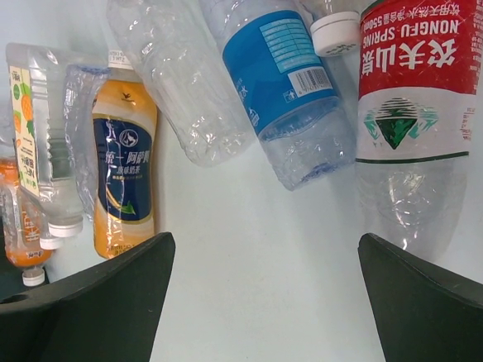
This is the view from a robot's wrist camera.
Robot, is the blue-label bottle at pixel column 280, row 74 under 6 centimetres from your finger tips? True or false?

false

What advance is still needed to bring the fingertips level with the red-label bottle at pixel column 413, row 99?

5.9 centimetres

Relative to the TCP, is the red-label bottle at pixel column 413, row 99 off to the right? True or false?

true

